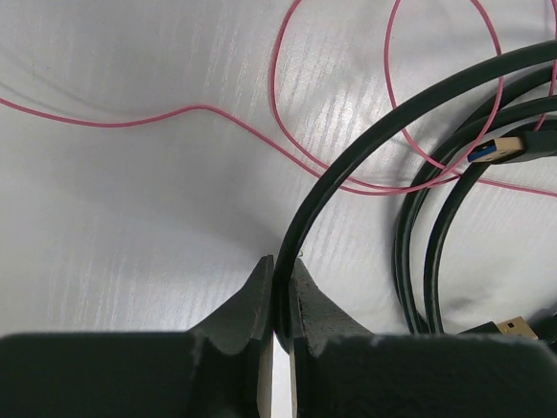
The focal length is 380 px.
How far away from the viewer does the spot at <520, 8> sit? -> The depth is 12.8 cm.
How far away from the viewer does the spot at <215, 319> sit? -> The depth is 8.6 cm.
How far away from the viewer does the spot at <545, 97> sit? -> The depth is 12.8 cm.
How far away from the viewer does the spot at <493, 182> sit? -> The depth is 15.2 cm.
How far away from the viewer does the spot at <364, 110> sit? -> The depth is 13.4 cm.
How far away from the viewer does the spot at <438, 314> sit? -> The depth is 15.5 cm.
